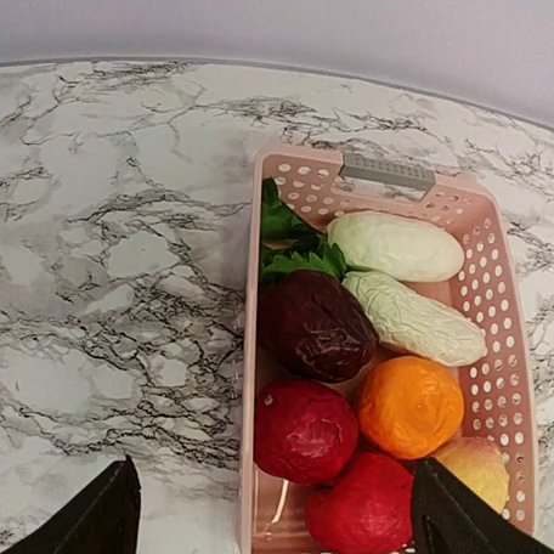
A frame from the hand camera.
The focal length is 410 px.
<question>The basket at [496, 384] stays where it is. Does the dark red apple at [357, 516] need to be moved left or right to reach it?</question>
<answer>right</answer>
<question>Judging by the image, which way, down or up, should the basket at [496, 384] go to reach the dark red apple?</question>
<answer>down</answer>
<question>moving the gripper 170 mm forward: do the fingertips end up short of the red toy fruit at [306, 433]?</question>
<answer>no</answer>
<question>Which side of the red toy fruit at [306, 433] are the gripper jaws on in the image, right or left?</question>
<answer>left</answer>
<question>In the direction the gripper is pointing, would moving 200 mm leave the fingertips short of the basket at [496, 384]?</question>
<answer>no</answer>
